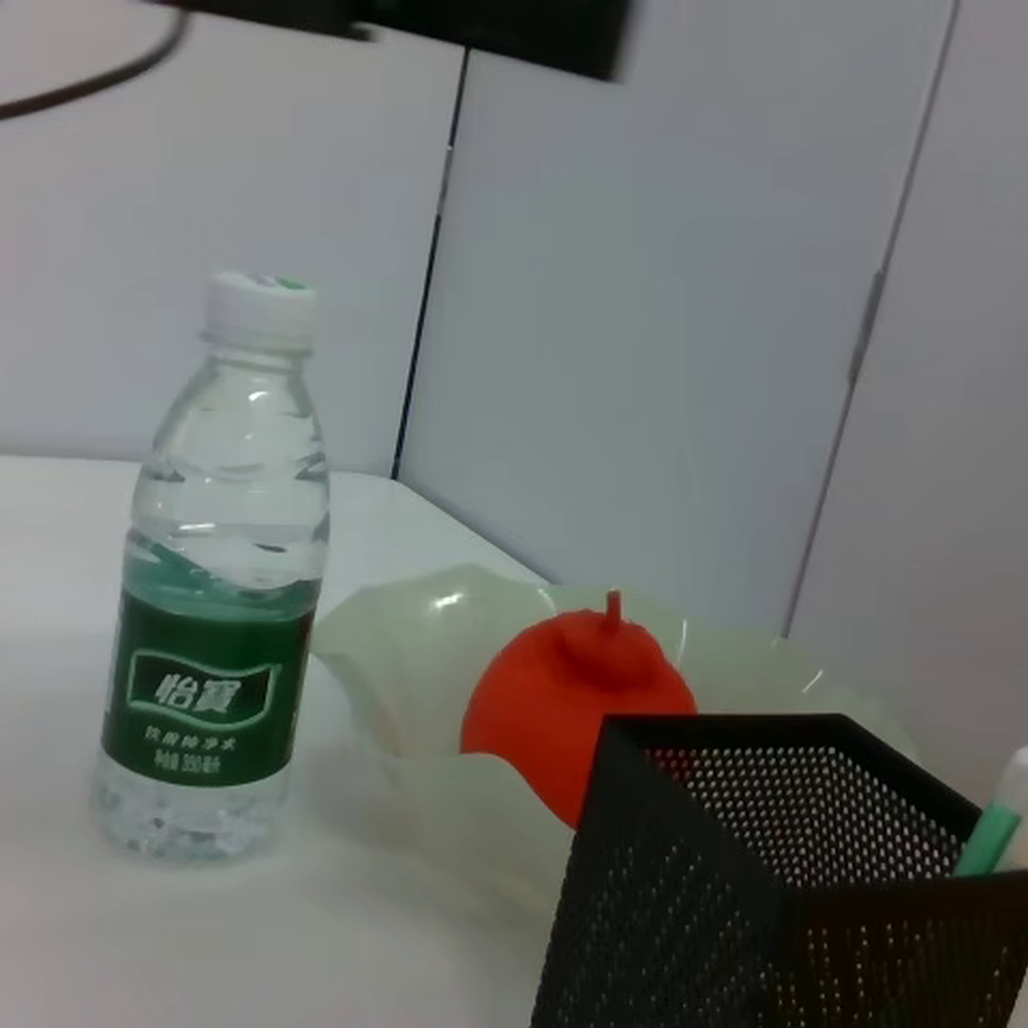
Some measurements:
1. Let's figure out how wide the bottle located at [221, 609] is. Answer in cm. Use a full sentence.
A gripper closing on the bottle located at [221, 609] needs an opening of about 5.8 centimeters.
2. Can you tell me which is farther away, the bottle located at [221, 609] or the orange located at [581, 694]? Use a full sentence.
Out of the bottle located at [221, 609] and the orange located at [581, 694], the one further from the camera is the orange.
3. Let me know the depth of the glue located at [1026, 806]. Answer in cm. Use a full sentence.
Seen from the camera, the glue located at [1026, 806] lies at a depth of 26.0 centimeters.
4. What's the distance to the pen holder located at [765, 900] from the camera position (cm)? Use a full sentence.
The estimated depth of the pen holder located at [765, 900] from the camera is 23.7 centimeters.
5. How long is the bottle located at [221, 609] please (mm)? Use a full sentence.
Taking its longest dimension, the bottle located at [221, 609] measures about 179 millimeters.
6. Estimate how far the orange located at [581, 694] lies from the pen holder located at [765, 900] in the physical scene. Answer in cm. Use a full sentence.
distance from the pen holder located at [765, 900] to the orange located at [581, 694] is roughly 22.3 centimeters
